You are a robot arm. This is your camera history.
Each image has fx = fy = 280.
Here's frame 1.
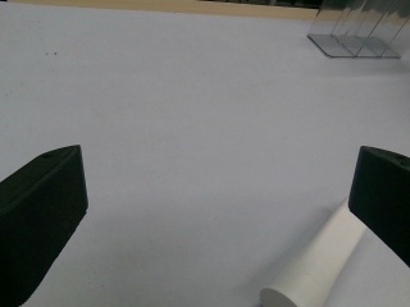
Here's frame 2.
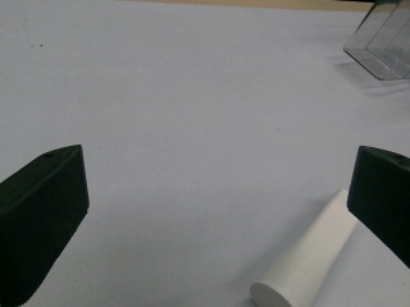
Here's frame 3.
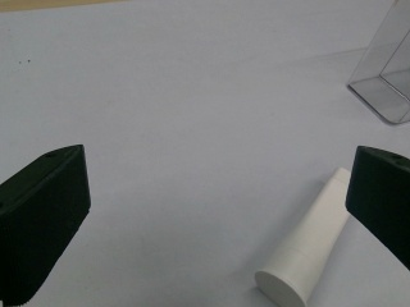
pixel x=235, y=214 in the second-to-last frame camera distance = 0.18 m
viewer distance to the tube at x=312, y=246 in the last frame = 0.14 m
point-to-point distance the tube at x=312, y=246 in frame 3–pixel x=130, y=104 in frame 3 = 0.17 m
